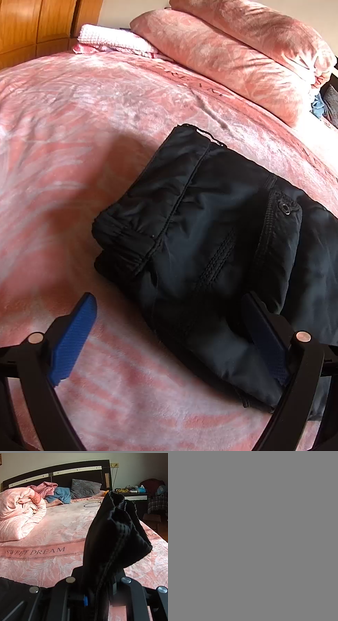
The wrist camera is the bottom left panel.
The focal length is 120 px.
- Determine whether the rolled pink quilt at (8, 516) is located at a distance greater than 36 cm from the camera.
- yes
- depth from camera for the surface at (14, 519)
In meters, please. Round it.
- 0.79 m
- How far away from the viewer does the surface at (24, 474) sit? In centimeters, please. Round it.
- 167 cm
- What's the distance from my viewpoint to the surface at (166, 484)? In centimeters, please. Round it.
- 182 cm
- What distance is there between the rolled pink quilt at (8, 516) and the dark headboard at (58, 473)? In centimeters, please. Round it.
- 129 cm
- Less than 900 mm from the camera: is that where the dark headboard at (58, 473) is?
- no
